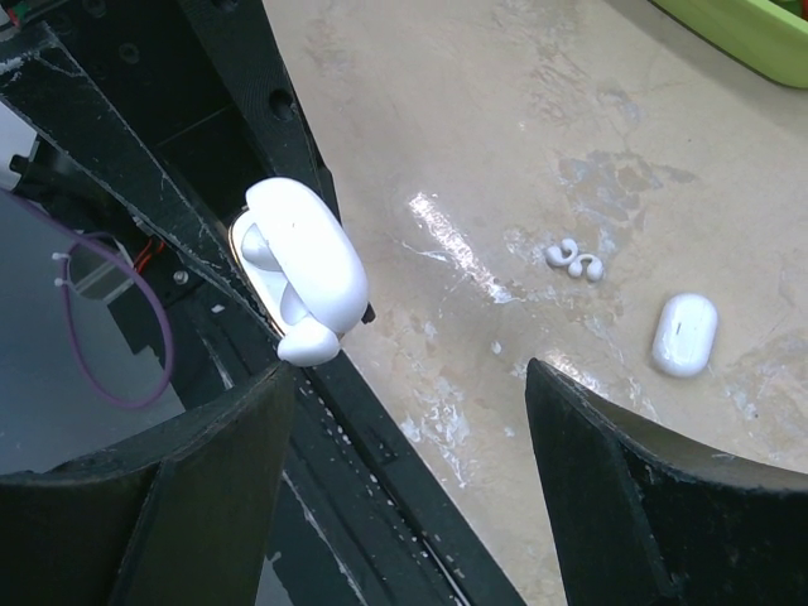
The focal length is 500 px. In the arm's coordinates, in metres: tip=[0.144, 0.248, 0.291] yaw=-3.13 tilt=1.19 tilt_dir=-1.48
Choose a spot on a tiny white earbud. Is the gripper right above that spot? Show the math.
Tiny white earbud: pixel (562, 255)
Spot straight below the gripper: (476, 432)
Gap right in the image ≈ 0.080 m
Gap up in the image ≈ 0.147 m
Image right, in the arm's axes = (cos(yaw), sin(yaw)) = (cos(-3.13), sin(-3.13)) = (-1.000, -0.012)
Image up, in the arm's axes = (-sin(yaw), cos(yaw)) = (0.012, -1.000)
Move = gap right · image right + gap up · image up = 0.080 · (-1.000, -0.012) + 0.147 · (0.012, -1.000) = (-0.078, -0.148) m
Target = tip + move = (0.144, 0.248) + (-0.078, -0.148) = (0.066, 0.100) m
Length of the move = √((-0.078)² + (-0.148)²) = 0.167 m
Lined up (within 0.02 m)? 0.167 ≥ 0.02, so no
